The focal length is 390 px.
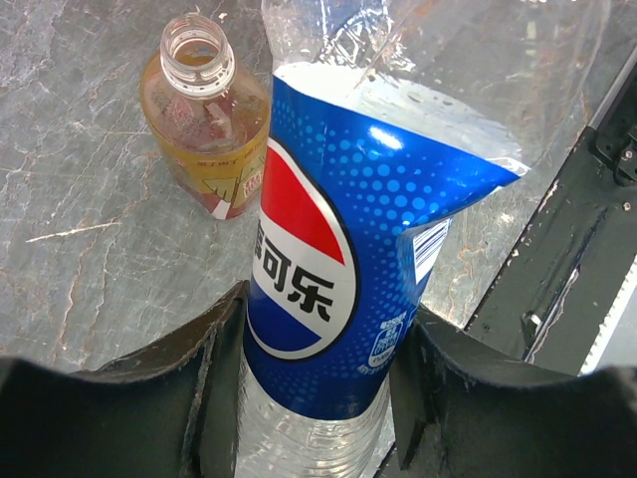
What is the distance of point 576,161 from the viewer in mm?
403

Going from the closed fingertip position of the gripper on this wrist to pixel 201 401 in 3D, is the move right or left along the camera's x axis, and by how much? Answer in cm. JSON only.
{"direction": "left", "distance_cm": 2.4}

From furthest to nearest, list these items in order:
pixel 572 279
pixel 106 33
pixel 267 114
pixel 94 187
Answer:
1. pixel 572 279
2. pixel 106 33
3. pixel 94 187
4. pixel 267 114

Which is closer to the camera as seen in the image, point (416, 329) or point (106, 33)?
point (416, 329)

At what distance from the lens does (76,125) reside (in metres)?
0.32

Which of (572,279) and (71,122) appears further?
(572,279)

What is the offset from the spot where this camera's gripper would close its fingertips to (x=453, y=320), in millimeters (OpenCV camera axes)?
(118, 52, 202)

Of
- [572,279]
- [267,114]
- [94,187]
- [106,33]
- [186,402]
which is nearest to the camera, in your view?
[186,402]

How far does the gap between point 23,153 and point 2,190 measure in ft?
0.11

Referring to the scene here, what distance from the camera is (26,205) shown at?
0.30m

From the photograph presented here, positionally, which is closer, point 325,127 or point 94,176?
point 325,127

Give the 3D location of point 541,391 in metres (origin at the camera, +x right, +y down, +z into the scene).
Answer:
(0.027, 0.019, 0.048)

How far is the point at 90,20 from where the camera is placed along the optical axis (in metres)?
0.33

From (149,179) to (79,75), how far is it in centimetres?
10.8

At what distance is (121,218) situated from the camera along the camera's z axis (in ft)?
1.03

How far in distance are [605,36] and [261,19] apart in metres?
0.38

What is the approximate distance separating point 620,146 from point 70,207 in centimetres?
53.0

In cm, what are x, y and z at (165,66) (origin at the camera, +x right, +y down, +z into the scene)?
(-6.7, -7.3, 16.2)

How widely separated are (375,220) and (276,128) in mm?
30

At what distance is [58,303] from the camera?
0.967 ft

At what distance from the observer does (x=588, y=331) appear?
1.217 feet

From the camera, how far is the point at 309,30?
0.314 feet

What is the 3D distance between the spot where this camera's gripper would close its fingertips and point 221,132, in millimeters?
94

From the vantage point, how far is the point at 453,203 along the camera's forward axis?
0.08 meters

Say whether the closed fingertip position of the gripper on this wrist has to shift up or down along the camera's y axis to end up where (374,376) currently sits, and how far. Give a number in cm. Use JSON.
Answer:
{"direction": "down", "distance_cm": 1.9}

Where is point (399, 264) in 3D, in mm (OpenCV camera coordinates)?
(17, 5, 88)

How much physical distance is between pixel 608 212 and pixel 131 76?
0.48 meters
